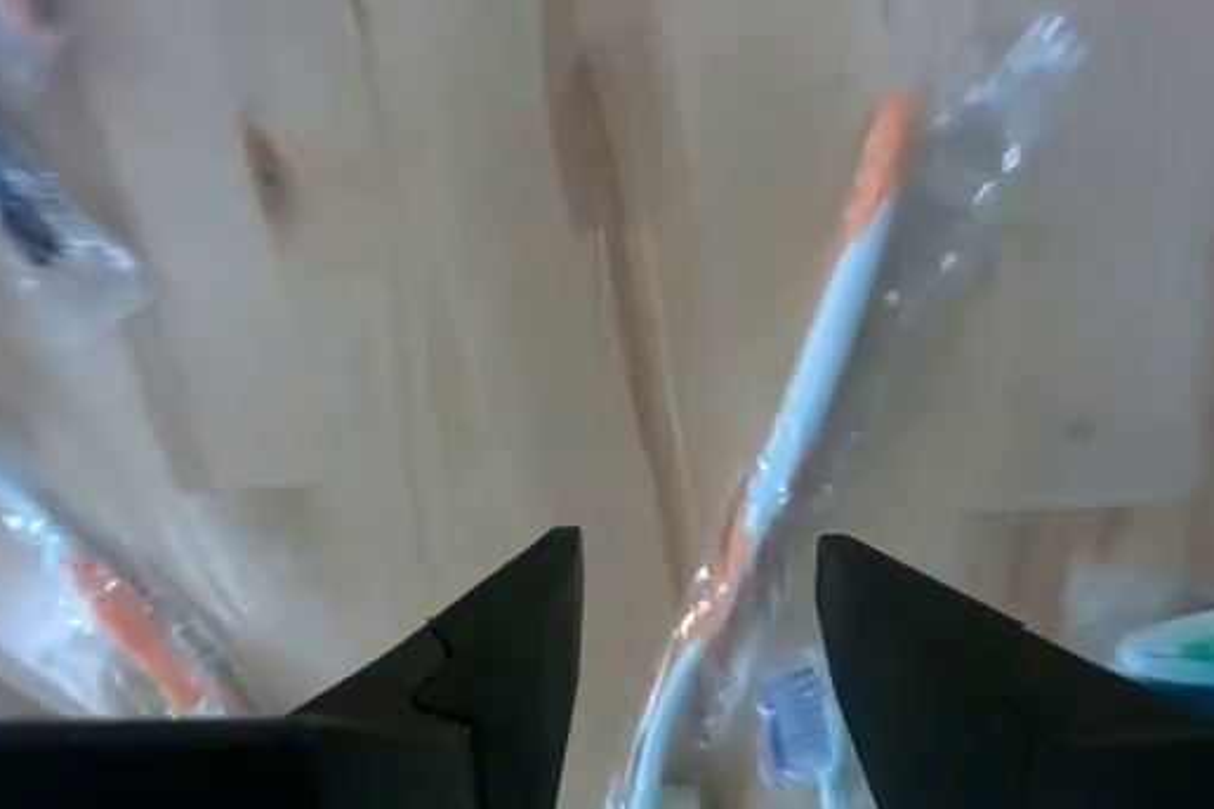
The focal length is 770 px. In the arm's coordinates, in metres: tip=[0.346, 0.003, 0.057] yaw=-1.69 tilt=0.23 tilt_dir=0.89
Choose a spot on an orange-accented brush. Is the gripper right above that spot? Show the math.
Orange-accented brush: pixel (814, 399)
Spot straight below the gripper: (727, 470)
Error right in the picture ≈ 0.017 m
Error up in the picture ≈ 0.016 m
Picture right, in the arm's axes = (cos(yaw), sin(yaw)) = (cos(-1.69), sin(-1.69)) = (-0.119, -0.993)
Picture up, in the arm's axes = (-sin(yaw), cos(yaw)) = (0.993, -0.119)
Move = error right · picture right + error up · picture up = 0.017 · (-0.119, -0.993) + 0.016 · (0.993, -0.119) = (0.014, -0.019) m
Goal = tip + move = (0.346, 0.003) + (0.014, -0.019) = (0.360, -0.016) m
Distance to move = √(0.014² + (-0.019)²) = 0.024 m
Lined up (within 0.02 m)? 0.024 ≥ 0.02, so no
